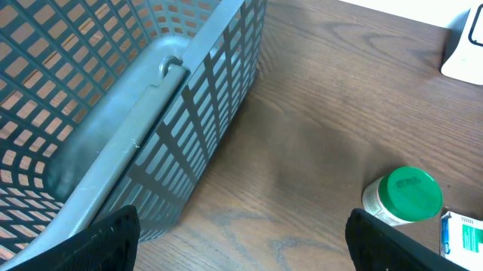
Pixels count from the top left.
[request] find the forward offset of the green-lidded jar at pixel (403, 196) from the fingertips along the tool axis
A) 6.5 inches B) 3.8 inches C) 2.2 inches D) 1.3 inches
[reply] A
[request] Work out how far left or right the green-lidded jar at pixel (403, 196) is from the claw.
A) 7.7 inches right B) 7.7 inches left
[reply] A
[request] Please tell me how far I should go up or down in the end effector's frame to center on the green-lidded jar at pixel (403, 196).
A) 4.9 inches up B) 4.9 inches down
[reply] B
